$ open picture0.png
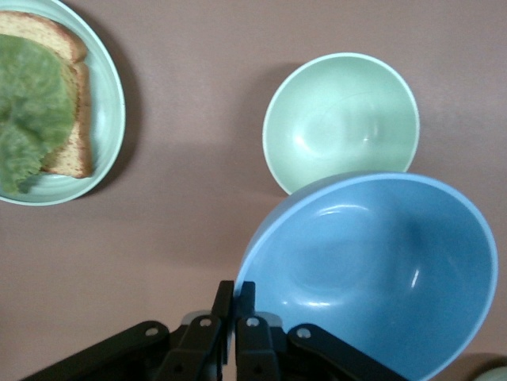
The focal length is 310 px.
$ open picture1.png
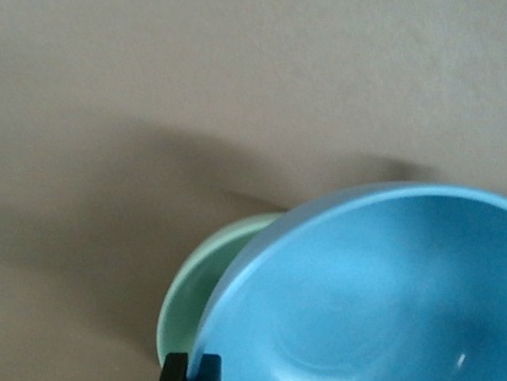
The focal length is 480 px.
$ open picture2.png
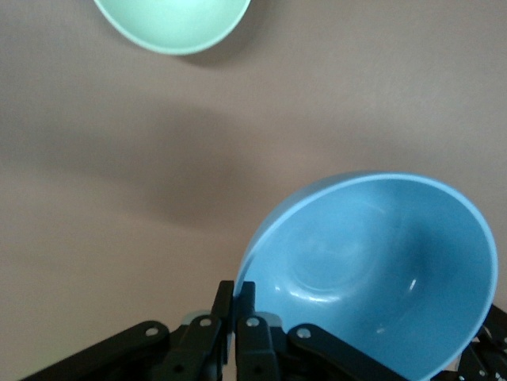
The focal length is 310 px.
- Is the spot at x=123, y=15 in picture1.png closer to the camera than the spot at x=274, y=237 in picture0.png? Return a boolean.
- False
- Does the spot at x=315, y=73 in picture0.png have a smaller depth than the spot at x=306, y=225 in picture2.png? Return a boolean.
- False
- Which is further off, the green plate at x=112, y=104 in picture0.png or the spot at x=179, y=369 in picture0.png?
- The green plate at x=112, y=104 in picture0.png
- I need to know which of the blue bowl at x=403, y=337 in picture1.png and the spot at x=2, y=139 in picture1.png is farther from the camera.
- The spot at x=2, y=139 in picture1.png
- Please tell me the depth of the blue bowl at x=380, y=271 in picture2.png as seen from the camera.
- 18.9 centimetres
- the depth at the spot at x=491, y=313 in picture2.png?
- 32.4 centimetres
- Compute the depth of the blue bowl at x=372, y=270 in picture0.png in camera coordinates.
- 19.2 centimetres
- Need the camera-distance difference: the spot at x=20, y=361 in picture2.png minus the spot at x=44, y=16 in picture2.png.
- 15.4 centimetres
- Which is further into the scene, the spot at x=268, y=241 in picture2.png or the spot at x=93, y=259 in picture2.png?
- The spot at x=93, y=259 in picture2.png
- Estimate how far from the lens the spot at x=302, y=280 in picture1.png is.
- 18.1 centimetres
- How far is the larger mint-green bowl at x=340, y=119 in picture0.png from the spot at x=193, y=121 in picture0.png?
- 14.9 centimetres
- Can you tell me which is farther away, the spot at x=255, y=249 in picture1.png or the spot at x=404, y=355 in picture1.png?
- The spot at x=404, y=355 in picture1.png
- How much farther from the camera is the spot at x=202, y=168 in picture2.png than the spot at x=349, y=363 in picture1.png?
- 15.7 centimetres
